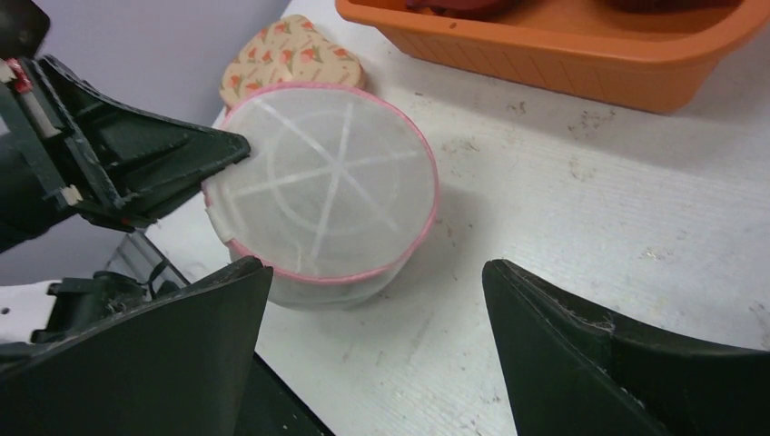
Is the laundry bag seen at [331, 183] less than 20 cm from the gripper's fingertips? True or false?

true

